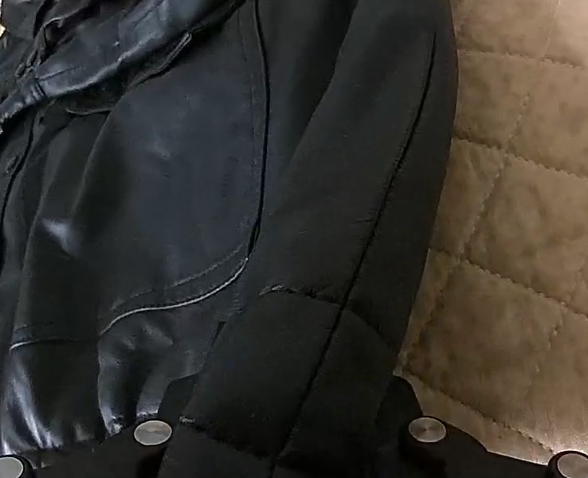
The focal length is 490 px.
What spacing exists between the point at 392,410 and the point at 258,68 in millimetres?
138

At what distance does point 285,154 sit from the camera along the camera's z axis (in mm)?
158

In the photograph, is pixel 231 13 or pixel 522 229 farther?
pixel 231 13

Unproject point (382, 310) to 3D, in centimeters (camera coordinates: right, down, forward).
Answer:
(1.6, 1.3, 8.9)

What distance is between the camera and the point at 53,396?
185 millimetres

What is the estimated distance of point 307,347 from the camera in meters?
0.08

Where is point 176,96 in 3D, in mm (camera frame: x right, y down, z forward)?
(-52, -62, 206)

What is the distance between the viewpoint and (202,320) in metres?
0.16

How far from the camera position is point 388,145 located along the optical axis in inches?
4.03

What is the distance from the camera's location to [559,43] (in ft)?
0.38

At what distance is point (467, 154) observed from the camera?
0.12m

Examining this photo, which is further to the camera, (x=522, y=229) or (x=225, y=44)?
(x=225, y=44)

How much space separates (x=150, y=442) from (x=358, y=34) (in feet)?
0.37

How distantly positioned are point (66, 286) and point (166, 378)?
8.0cm

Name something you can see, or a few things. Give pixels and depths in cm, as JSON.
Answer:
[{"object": "jacket", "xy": [169, 158], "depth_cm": 19.7}]

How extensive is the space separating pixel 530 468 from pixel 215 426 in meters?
0.05

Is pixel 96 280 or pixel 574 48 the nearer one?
pixel 574 48

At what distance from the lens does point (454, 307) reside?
114 mm
